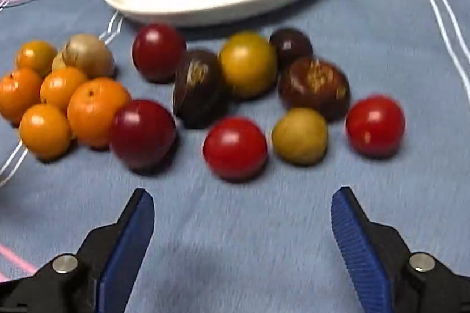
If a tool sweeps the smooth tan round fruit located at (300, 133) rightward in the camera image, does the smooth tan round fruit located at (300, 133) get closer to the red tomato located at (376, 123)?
yes
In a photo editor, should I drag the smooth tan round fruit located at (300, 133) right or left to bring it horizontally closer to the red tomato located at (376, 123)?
right
